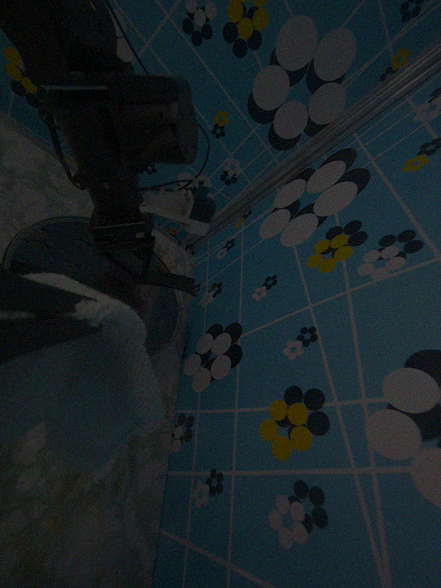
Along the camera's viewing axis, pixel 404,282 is 373mm out.
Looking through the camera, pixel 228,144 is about 690mm away.
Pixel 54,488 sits 359mm from the camera.
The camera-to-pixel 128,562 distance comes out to 379mm.
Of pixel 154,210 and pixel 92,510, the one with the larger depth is pixel 92,510.
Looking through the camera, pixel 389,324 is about 356mm away.
